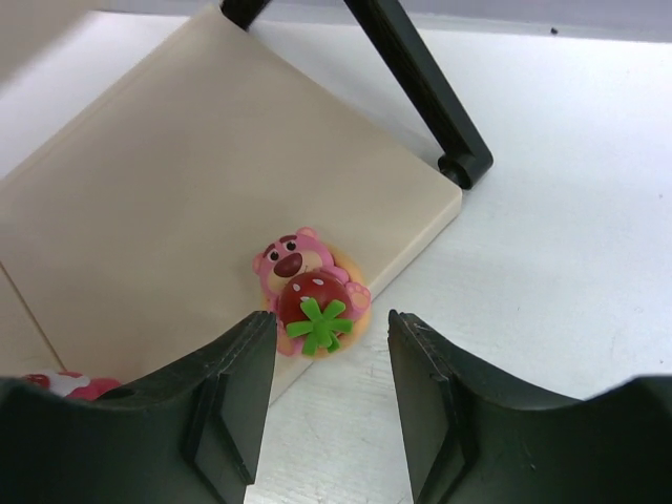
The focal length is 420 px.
**Question:** jaws left of the bottom board at x=189, y=189?
**Answer:** No.

**Question:** to bring the strawberry at x=310, y=294 to the bottom board at x=189, y=189, closer to camera or farther from camera?
**Answer:** farther

**Question:** If you use the strawberry at x=310, y=294 as a reference, is the bottom board at x=189, y=189 on the left or the right in the photo?
**Answer:** left

**Question:** Relative to where the bottom board at x=189, y=189 is in the frame, is the strawberry at x=310, y=294 up or down?
**Answer:** down

